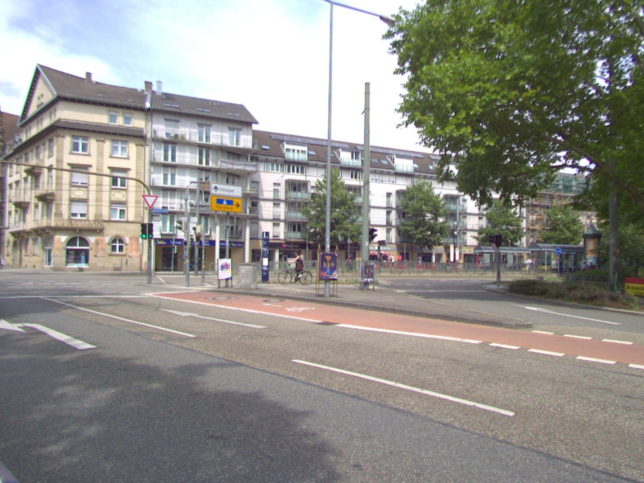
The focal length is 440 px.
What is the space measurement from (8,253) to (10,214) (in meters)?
5.34

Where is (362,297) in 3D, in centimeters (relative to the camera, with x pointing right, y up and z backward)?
(149, -194, -1563)

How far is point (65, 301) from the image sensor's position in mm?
14508

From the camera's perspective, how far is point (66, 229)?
4851cm

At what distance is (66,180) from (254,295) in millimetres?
42404

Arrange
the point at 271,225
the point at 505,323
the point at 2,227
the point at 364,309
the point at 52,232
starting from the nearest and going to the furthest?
1. the point at 505,323
2. the point at 364,309
3. the point at 52,232
4. the point at 271,225
5. the point at 2,227

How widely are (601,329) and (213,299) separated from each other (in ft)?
39.2

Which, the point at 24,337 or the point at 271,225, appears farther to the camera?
the point at 271,225

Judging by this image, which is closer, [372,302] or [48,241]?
[372,302]

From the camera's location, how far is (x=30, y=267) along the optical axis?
179 ft

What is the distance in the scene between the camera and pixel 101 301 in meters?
14.9

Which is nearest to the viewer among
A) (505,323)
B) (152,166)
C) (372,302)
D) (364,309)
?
(505,323)

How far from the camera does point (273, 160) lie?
61.9 metres

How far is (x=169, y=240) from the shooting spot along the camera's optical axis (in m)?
56.7

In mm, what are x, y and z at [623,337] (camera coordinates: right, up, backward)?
(6057, -1864, -8564)

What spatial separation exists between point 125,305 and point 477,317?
10320 mm

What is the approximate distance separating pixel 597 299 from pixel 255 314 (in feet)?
40.3

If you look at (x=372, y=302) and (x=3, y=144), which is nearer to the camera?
(x=372, y=302)

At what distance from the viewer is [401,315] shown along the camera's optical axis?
11562 mm

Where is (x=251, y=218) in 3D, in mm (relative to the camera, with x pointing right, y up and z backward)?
(-9079, 2867, -57326)

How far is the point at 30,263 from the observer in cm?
5480

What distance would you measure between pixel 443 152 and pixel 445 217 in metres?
59.2

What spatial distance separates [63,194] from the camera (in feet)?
161
